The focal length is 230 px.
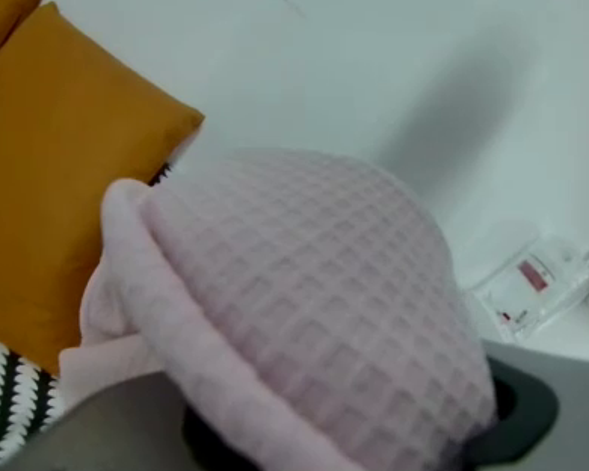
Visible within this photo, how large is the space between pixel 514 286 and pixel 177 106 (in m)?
1.516

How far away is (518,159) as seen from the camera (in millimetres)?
516

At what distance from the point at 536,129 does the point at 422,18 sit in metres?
0.566

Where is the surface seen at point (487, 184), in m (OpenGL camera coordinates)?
(0.647, 0.176, -0.588)

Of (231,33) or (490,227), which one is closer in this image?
(231,33)

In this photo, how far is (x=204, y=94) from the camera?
1.459ft

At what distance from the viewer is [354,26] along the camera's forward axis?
1.161ft

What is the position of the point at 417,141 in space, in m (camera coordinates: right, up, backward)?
(0.316, 0.256, -0.516)

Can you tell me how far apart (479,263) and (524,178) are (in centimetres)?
45.2

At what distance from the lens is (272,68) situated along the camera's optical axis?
1.367 ft

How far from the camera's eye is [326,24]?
1.169 feet

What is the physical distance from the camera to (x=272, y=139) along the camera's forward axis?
0.517 meters

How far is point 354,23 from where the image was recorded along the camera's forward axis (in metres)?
0.350

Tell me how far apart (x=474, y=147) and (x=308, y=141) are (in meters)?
0.500

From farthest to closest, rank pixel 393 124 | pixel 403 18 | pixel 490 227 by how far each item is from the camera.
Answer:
pixel 490 227, pixel 393 124, pixel 403 18

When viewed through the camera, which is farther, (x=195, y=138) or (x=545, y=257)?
(x=545, y=257)

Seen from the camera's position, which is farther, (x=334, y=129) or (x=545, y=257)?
(x=545, y=257)

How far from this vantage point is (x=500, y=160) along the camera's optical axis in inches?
20.84

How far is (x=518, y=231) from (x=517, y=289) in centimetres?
33.0

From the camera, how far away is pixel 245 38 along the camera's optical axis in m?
0.376

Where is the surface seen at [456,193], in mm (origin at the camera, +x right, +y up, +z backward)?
(527, 139, -618)

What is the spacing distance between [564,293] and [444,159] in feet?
3.354

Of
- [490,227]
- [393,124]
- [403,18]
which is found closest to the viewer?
[403,18]
